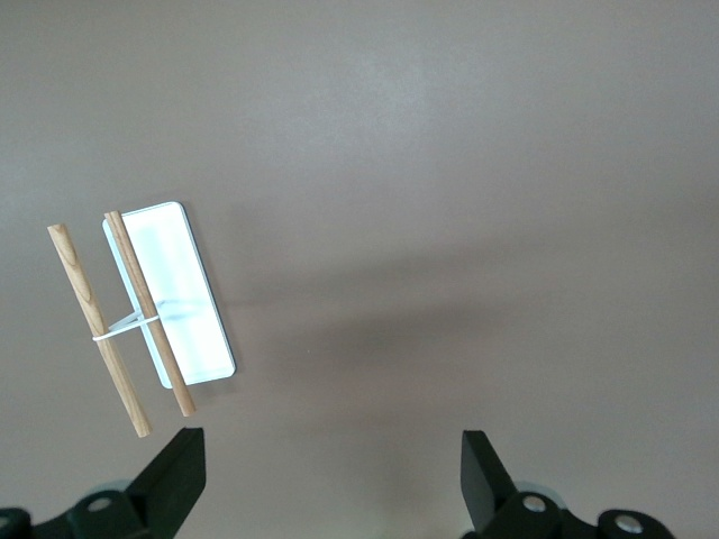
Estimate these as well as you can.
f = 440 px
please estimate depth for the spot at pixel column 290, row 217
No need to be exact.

Approximately 53 centimetres.

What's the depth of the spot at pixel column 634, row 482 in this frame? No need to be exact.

It's 60 centimetres away.

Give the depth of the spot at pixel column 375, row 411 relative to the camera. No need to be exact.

59 centimetres or so.

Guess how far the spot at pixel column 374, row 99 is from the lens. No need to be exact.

Somewhere near 50 centimetres.

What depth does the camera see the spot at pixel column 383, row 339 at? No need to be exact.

About 57 centimetres from the camera.

